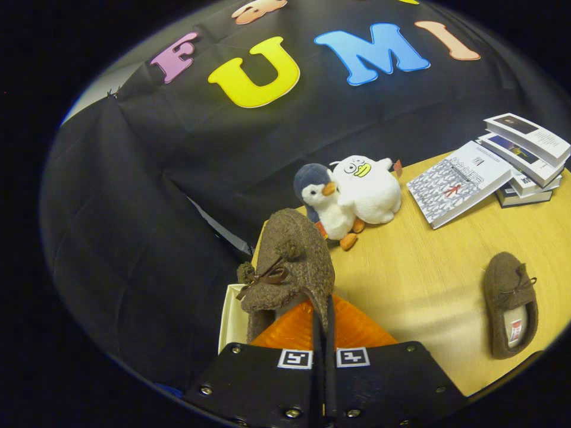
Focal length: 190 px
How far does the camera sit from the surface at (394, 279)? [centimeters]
That's 32.8 centimeters.
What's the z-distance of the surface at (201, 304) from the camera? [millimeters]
Roughly 793 millimeters from the viewpoint.
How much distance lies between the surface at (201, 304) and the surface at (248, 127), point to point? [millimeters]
That's roughly 914 millimeters.
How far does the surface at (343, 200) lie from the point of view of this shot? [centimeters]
Roughly 41.9 centimeters from the viewpoint.
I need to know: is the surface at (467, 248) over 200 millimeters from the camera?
Yes.
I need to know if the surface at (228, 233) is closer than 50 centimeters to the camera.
No.
